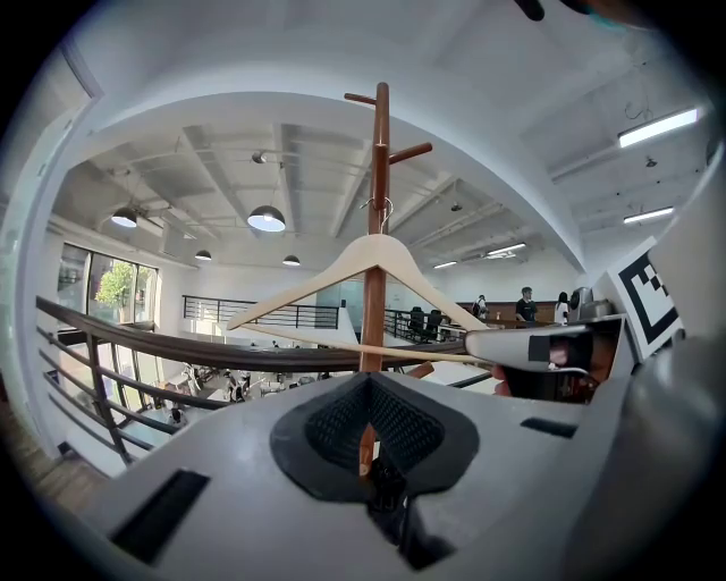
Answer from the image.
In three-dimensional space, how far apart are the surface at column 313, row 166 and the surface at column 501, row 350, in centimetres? 387 cm
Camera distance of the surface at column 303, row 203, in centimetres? 419 cm
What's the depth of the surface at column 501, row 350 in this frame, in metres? 0.11 m
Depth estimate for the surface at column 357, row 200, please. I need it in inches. 163 in
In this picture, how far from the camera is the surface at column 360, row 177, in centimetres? 319 cm
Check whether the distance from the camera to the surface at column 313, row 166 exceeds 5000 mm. no
